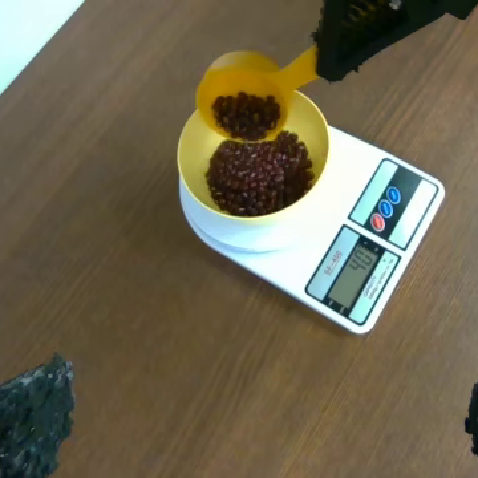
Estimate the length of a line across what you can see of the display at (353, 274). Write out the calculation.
True size ≈ 5.0 cm
Edges: (338, 302), (368, 250)
Apparent size = √((368 − 338)² + (302 − 250)²) = 60 px
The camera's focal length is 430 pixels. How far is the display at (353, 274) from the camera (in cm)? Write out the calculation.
Distance = focal length × true size / apparent size = 430 × 5.0 / 60 = 35.8 cm
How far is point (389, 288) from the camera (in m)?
0.35
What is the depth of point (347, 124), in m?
0.42
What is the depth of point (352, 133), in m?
0.42
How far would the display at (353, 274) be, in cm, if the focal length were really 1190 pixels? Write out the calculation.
Distance = focal length × true size / apparent size = 1190 × 5.0 / 60 = 99.2 cm
